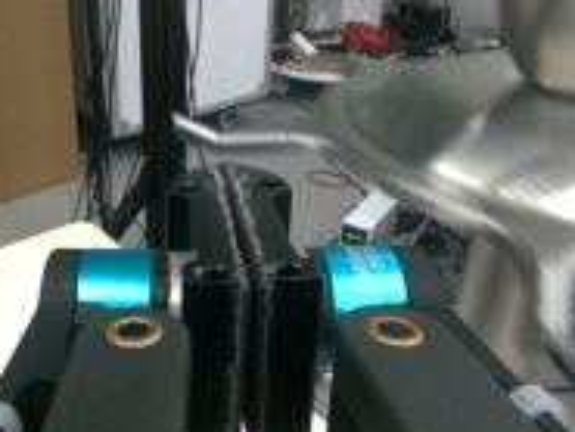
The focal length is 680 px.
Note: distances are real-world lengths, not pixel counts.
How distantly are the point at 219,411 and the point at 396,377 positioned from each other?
0.094ft

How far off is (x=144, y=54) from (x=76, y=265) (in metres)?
1.471

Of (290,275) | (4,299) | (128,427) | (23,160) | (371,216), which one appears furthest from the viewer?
(23,160)

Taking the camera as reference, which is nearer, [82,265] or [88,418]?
[88,418]

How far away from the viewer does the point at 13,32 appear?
188.8 centimetres

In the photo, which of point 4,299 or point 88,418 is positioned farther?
point 4,299

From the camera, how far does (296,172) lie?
8.001 feet

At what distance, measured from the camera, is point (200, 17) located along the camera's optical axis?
93.61 inches

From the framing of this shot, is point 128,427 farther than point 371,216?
No

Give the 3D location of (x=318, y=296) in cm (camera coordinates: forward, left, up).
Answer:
(8.5, -0.3, -1.0)

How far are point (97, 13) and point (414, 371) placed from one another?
1.490 meters

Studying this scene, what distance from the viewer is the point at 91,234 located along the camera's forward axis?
82.5 centimetres

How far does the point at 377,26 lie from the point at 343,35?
0.528 feet

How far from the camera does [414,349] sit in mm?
71

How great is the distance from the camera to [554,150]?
115mm

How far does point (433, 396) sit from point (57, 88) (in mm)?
2183

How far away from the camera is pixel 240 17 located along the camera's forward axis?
2541 mm

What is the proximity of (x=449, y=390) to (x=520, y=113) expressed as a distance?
7.2 centimetres

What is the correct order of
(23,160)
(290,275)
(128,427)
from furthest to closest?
1. (23,160)
2. (290,275)
3. (128,427)

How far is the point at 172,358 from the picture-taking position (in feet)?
0.213

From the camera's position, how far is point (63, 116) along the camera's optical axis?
213.0 centimetres

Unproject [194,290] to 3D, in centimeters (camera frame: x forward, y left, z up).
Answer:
(8.2, 1.1, -0.9)

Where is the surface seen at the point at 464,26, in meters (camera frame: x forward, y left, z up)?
(3.426, -0.822, 0.910)
